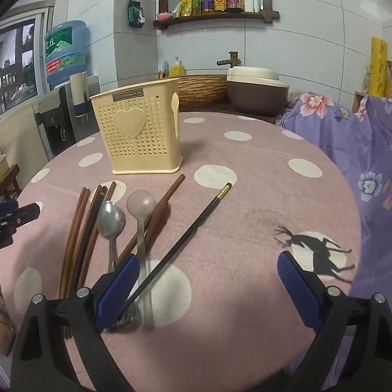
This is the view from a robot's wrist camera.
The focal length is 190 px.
The spot at (68, 236) to the pale spoon at pixel (141, 208), how far? Tell me briefly.
Approximately 123 millimetres.
Which has the lower depth value, the spot at (318, 283) or the metal spoon at pixel (111, 222)? Answer in a sentence.
The spot at (318, 283) is closer to the camera.
How far is the pale spoon at pixel (141, 208) from me, looking through this camera? Tell me briefly.
217 millimetres.
